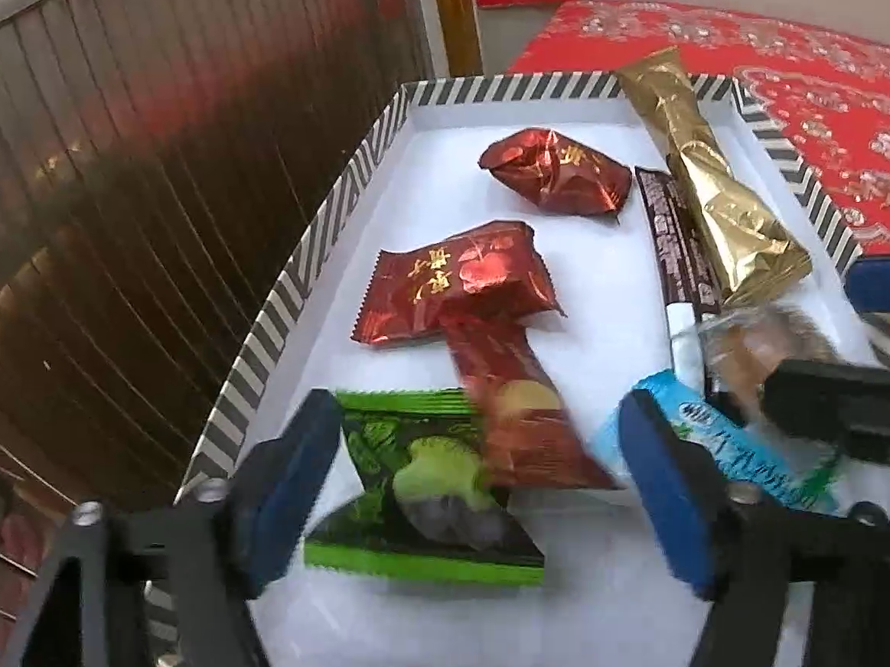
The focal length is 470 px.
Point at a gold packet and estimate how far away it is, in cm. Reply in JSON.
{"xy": [757, 257], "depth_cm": 16.3}
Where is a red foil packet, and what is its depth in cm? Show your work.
Position in the image: (552, 170)
Endpoints: (492, 143), (623, 204)
Size in the image = sqrt((623 - 492)^2 + (204 - 143)^2) = 145 px
Actual size: about 7.1 cm
Distance from the camera = focal length * actual size / size in the image = 470 * 7.1 / 145 = 23.0 cm
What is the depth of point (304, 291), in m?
0.18
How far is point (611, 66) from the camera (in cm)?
38.9
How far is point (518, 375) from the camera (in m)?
0.14
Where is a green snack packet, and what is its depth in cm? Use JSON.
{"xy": [425, 515], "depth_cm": 10.4}
